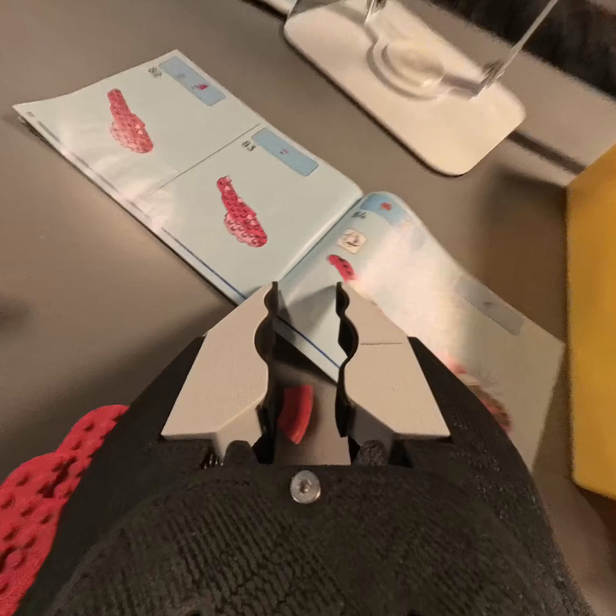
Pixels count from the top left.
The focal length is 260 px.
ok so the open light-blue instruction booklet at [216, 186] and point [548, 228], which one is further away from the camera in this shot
Point [548, 228] is farther.

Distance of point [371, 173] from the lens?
Its depth is about 21.1cm.

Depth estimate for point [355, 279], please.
15.6cm from the camera.

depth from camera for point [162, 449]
Around 6.0cm.

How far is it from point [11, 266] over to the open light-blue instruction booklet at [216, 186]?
About 12.0cm, straight-line.

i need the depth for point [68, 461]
Looks like 11.1cm.

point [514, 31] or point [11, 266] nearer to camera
point [11, 266]

